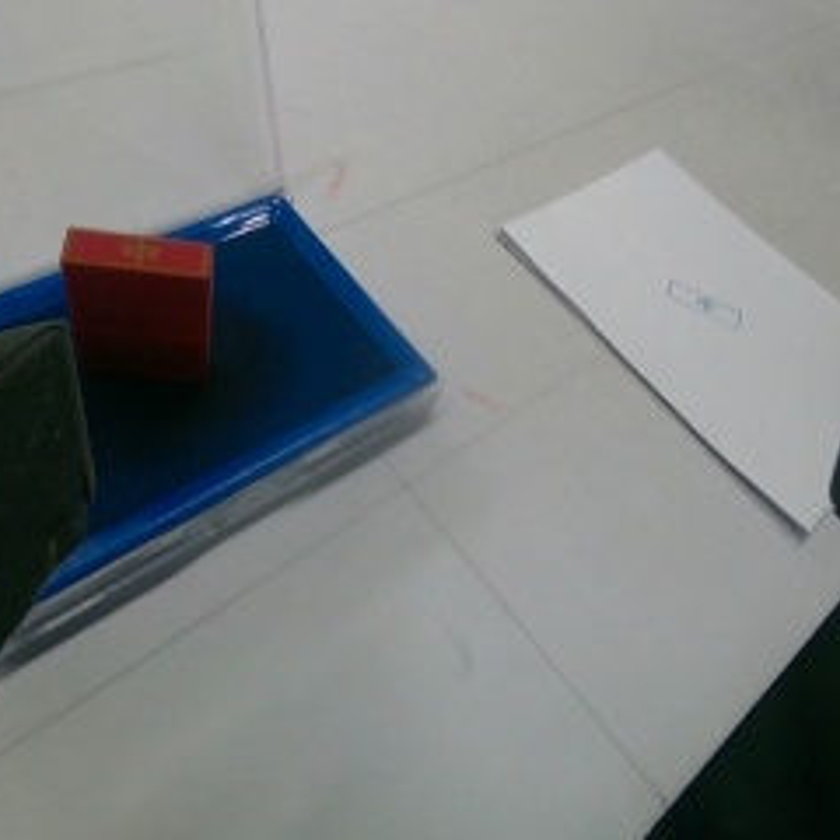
If the small red block at column 134, row 302 were perfectly sharp in this shot, would any blur on the white card at column 691, row 323 come from it being in front of the focus or behind the focus?
Answer:
behind the focus
Which side edge, right or left, could the white card at column 691, row 323 reach with the shorter sideways trip?
Answer:
right
If the white card at column 691, row 323 rolls and bumps the small red block at column 134, row 302, does the small red block at column 134, row 302 get pushed right or left as the camera sees it?
Answer:
left
